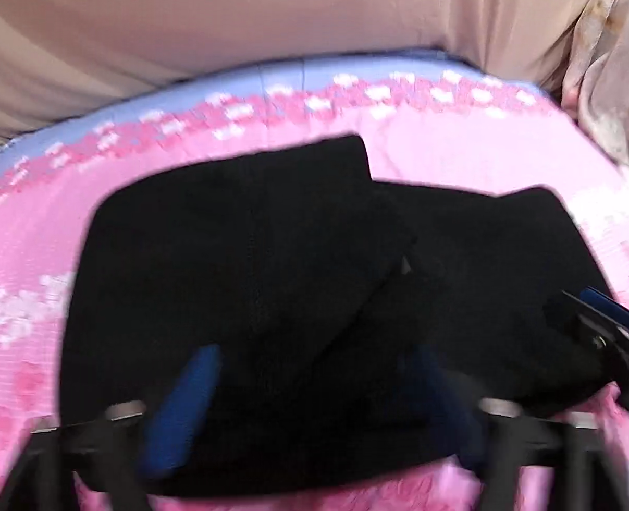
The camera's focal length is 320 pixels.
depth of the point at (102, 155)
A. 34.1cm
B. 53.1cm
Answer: A
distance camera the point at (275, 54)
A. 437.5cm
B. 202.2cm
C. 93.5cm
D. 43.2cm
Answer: D
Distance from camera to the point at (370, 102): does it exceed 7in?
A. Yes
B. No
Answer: A
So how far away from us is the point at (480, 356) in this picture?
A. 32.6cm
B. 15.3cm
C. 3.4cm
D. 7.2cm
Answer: B
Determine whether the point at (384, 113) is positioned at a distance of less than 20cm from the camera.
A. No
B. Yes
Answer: A
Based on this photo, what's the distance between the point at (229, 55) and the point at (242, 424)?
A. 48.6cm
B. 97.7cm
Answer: A
